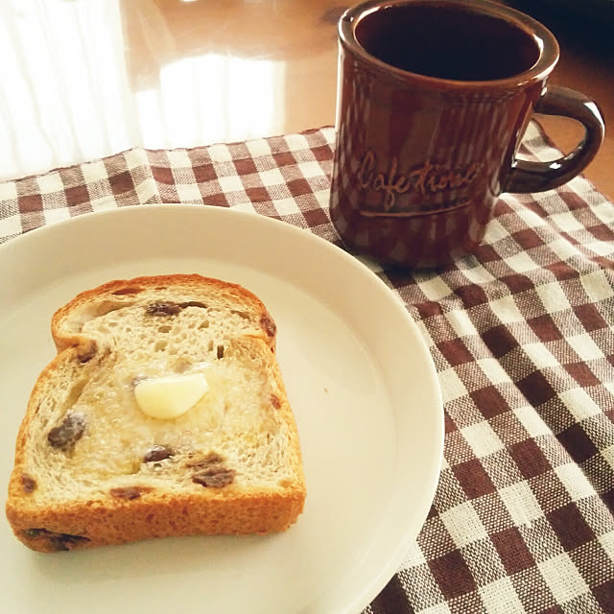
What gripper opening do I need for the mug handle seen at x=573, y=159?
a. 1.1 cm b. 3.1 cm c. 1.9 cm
b. 3.1 cm
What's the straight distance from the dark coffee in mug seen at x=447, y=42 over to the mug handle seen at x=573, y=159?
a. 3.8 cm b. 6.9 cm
b. 6.9 cm
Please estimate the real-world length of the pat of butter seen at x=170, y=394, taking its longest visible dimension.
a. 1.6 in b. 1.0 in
b. 1.0 in
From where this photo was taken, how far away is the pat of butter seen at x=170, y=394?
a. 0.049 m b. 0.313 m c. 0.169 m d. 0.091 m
b. 0.313 m
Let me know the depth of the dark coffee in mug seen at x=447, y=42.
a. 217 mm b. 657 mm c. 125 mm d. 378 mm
d. 378 mm
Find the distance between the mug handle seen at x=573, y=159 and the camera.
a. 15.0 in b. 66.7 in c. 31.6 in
a. 15.0 in
